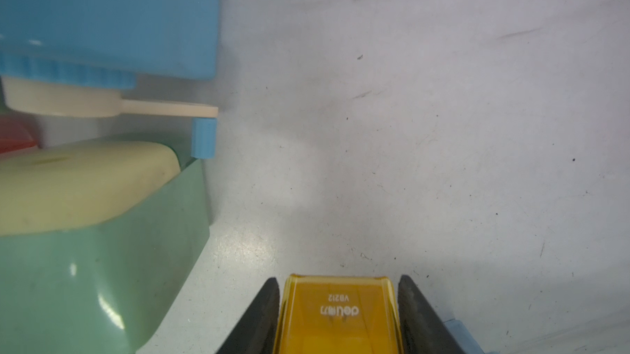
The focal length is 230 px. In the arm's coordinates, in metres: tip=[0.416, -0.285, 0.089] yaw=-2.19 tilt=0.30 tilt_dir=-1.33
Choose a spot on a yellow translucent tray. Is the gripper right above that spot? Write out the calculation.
Yellow translucent tray: at (338, 319)
Spot straight below the gripper: (330, 287)
Offset right in the image ~ -0.002 m
Offset up in the image ~ 0.007 m, after correcting for the viewing angle (in raw pixels, the point is below the landing spot)
Image right, in the arm's axes = (cos(yaw), sin(yaw)) = (cos(-2.19), sin(-2.19)) = (-0.580, -0.814)
Image up, in the arm's axes = (-sin(yaw), cos(yaw)) = (0.814, -0.580)
Move = offset right * image right + offset up * image up = -0.002 * (-0.580, -0.814) + 0.007 * (0.814, -0.580) = (0.007, -0.002) m
New position = tip + move = (0.416, -0.285) + (0.007, -0.002) = (0.423, -0.287) m
Distance to move = sqrt(0.007**2 + (-0.002)**2) = 0.007 m
Lined up (within 0.02 m)? 0.007 < 0.02, so yes
